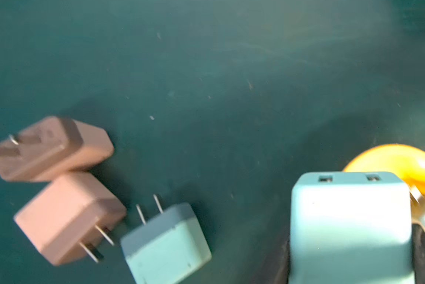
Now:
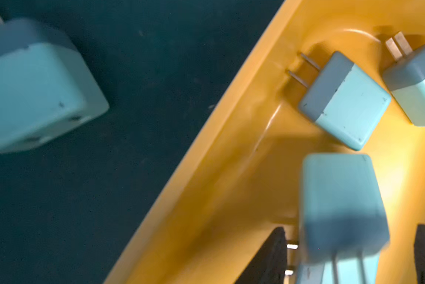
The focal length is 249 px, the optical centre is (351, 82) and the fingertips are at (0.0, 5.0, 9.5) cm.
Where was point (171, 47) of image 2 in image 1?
[249, 204]
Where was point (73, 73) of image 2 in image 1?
[195, 238]
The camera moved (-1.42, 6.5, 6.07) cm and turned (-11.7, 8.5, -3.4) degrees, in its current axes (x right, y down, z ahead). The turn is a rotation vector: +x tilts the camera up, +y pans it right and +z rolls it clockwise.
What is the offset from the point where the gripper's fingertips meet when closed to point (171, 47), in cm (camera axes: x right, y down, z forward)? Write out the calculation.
Same point in image 1: (249, 204)
Lens distortion: small, but non-square pixels can throw off triangulation
Depth by eye: about 14.4 cm
Right of the camera = (x - centre x) * depth / focal length = (171 - 351) * 14.4 / 249 = -10.4 cm
Down from the camera = (y - centre y) * depth / focal length = (47 - 82) * 14.4 / 249 = -2.0 cm
Offset = (right, down, depth) - fingertips = (-10.4, -2.0, 14.4) - (0.0, 5.0, 9.5) = (-10.4, -7.0, 4.9) cm
If I closed now, would that point be between the fingertips? no
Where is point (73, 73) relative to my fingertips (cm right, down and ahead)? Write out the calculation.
Same point in image 1: (195, 238)
Lens distortion: small, but non-square pixels can throw off triangulation
Depth by eye: about 12.1 cm
Right of the camera = (x - centre x) * depth / focal length = (73 - 351) * 12.1 / 249 = -13.5 cm
Down from the camera = (y - centre y) * depth / focal length = (73 - 82) * 12.1 / 249 = -0.4 cm
Offset = (right, down, depth) - fingertips = (-13.5, -0.4, 12.1) - (0.0, 5.0, 9.5) = (-13.5, -5.4, 2.6) cm
If I closed now, would that point be between the fingertips? no
